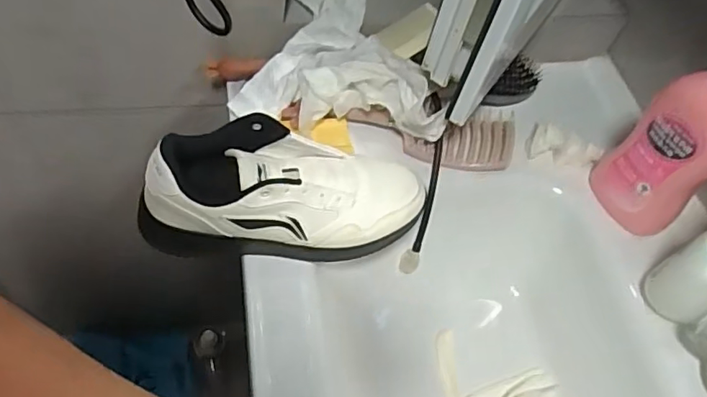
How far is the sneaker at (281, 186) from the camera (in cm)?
53.3
